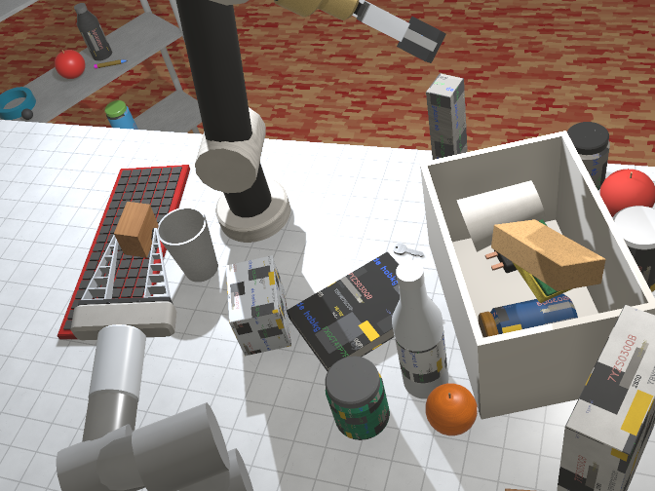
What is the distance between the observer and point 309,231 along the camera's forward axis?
1216mm

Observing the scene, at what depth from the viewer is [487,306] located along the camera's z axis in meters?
1.06

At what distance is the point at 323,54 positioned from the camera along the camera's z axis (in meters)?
2.89

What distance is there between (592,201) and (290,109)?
1870 mm

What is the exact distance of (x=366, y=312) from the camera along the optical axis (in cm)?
106.8

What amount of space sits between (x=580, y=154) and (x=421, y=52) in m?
0.31

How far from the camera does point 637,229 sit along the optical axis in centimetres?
96.8

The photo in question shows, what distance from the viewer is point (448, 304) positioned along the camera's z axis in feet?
3.45

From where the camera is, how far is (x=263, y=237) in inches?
47.71

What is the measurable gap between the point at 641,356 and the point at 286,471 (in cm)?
45.5

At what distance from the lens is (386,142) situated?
2.51 meters

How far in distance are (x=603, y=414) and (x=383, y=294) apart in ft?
1.40

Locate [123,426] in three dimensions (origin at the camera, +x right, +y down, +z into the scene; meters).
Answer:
(-0.206, 0.182, 0.773)

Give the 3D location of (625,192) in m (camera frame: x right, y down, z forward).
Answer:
(0.419, -0.075, 1.070)

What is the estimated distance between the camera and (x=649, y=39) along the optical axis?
2.62 metres

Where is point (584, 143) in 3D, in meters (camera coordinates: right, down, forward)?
(0.371, -0.147, 1.099)

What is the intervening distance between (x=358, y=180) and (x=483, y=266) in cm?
27.7
